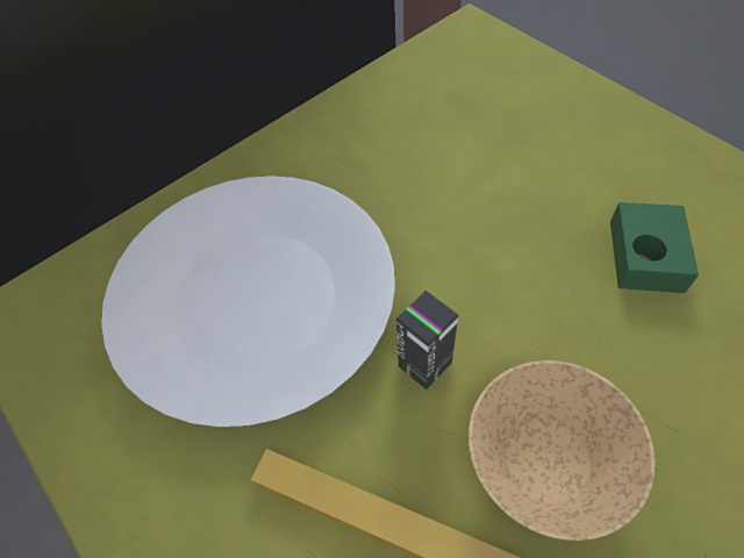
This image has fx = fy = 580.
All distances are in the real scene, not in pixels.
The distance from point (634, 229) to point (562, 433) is 16.2 cm.
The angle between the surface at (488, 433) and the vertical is 35°.
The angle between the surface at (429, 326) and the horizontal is 0°.
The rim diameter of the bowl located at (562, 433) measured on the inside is 9.6 cm.
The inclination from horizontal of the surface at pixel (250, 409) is 26°.
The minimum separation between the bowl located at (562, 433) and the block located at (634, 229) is 9.7 cm.
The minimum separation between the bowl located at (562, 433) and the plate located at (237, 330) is 7.8 cm.
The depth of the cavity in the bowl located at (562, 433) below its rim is 3.4 cm.
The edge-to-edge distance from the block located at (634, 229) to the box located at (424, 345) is 13.7 cm.
